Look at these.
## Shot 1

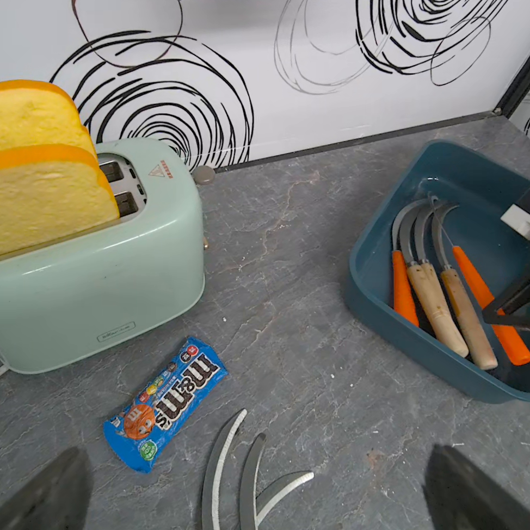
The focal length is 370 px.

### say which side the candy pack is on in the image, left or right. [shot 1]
Left.

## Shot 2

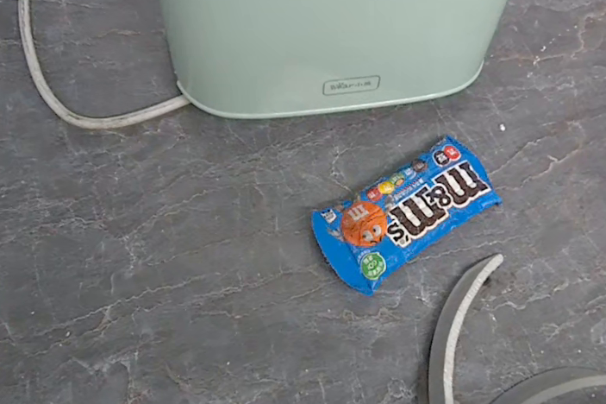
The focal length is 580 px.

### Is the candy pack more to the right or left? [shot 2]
Right.

